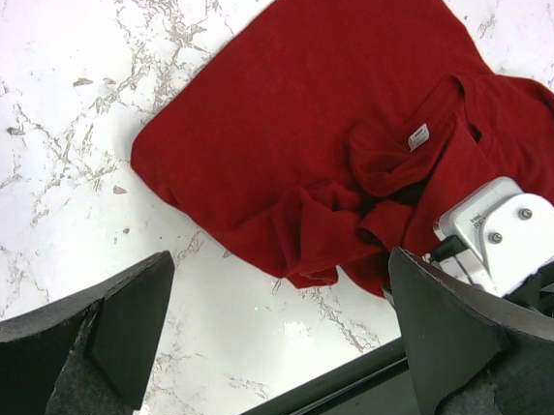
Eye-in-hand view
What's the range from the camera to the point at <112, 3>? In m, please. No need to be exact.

~0.32 meters

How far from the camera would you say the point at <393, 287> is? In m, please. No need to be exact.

~0.14 meters

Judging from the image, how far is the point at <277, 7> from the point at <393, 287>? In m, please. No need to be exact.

~0.31 meters

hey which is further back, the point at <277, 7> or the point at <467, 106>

the point at <467, 106>

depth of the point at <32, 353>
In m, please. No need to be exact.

~0.07 meters

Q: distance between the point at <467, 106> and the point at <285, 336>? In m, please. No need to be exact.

~0.31 meters

